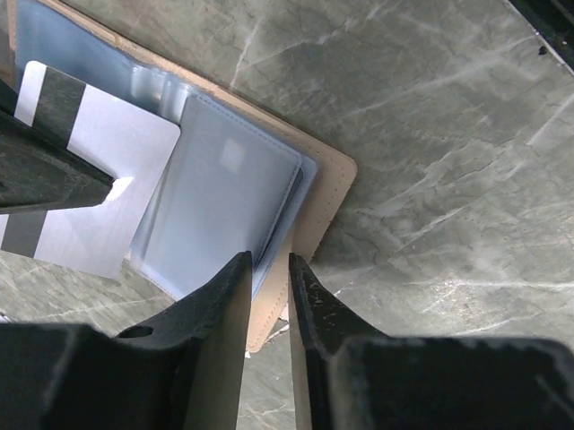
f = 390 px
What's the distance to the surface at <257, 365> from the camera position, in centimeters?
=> It's 19.3cm away.
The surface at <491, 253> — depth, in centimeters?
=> I'd estimate 12.3cm.
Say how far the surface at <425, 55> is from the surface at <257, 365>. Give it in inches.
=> About 6.1in.
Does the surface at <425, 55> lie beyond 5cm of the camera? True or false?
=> True.
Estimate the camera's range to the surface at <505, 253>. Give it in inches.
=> Around 4.8in.
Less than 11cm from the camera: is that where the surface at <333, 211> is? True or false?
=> False.
